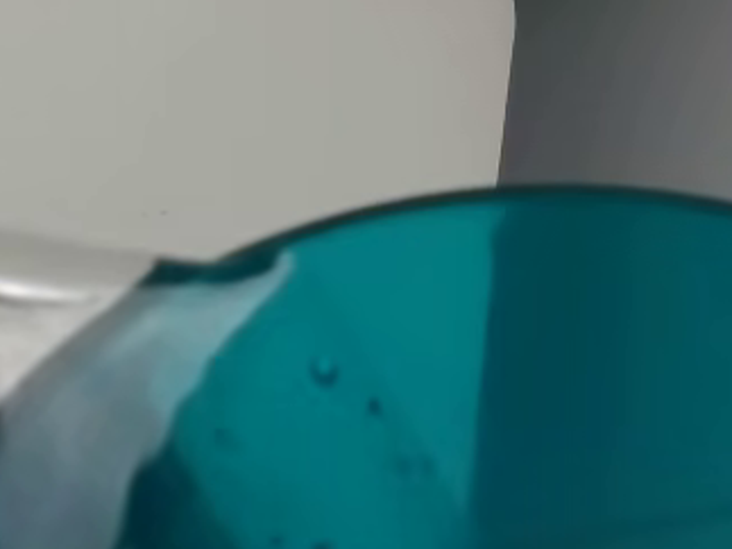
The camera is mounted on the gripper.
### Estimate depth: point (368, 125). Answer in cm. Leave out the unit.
42.6

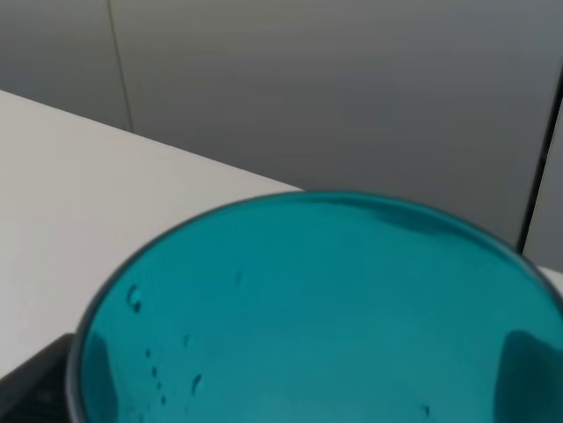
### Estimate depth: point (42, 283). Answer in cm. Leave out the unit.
25.3

